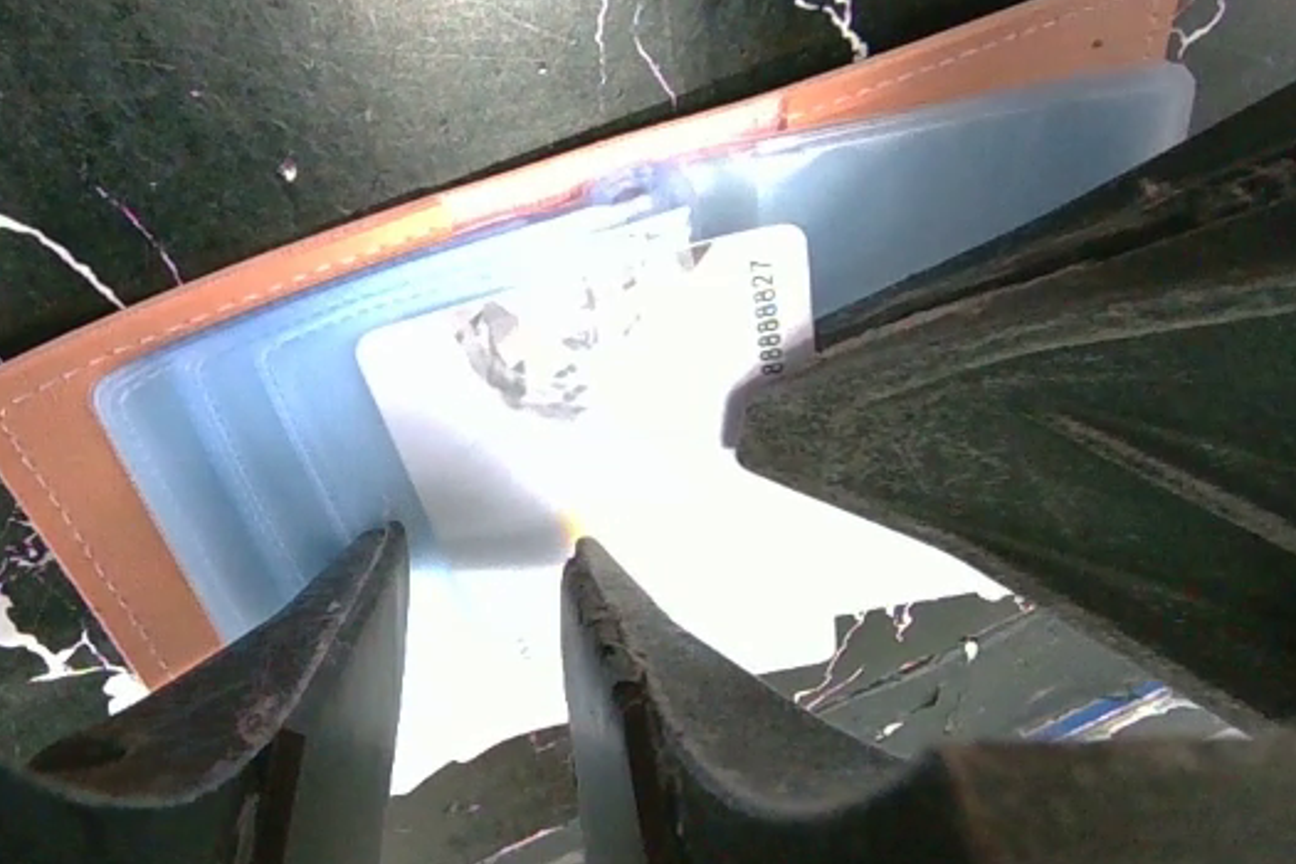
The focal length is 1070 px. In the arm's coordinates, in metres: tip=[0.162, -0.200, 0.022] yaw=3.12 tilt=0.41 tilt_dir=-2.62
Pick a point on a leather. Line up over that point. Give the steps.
Leather: at (1097, 28)
Going straight down, the gripper lands at: (474, 542)
Error right in the image ≈ 0.087 m
Error up in the image ≈ 0.061 m
Image right, in the arm's axes = (cos(yaw), sin(yaw)) = (cos(3.12), sin(3.12)) = (-1.000, 0.022)
Image up, in the arm's axes = (-sin(yaw), cos(yaw)) = (-0.022, -1.000)
Move = error right × image right + error up × image up = 0.087 × (-1.000, 0.022) + 0.061 × (-0.022, -1.000) = (-0.088, -0.059) m
Target = tip + move = (0.162, -0.200) + (-0.088, -0.059) = (0.074, -0.259) m
Distance to move = √((-0.088)² + (-0.059)²) = 0.106 m
Already lined up (within 0.02 m)? 0.106 ≥ 0.02, so no
